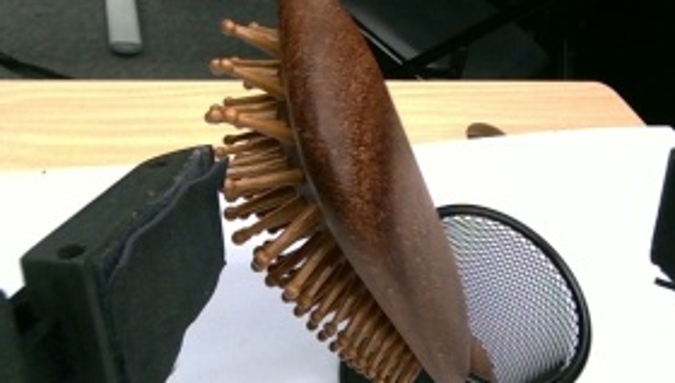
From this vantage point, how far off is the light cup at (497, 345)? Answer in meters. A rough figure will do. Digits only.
0.27
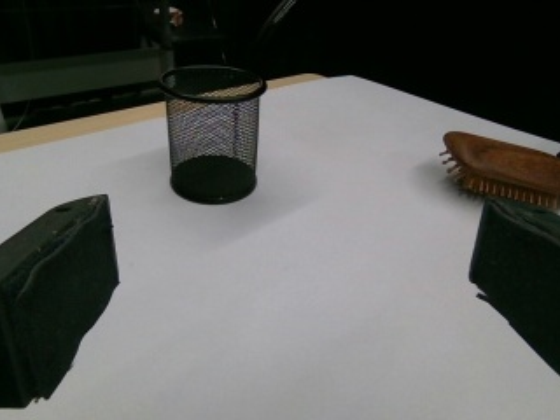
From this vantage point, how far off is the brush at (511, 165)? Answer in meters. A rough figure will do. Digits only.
0.36
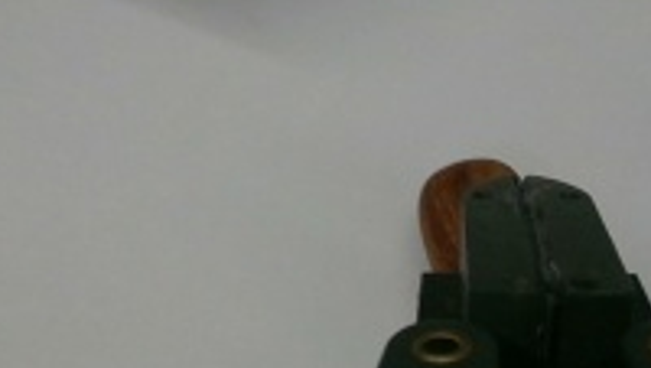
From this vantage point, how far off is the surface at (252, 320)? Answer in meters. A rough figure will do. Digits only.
0.20
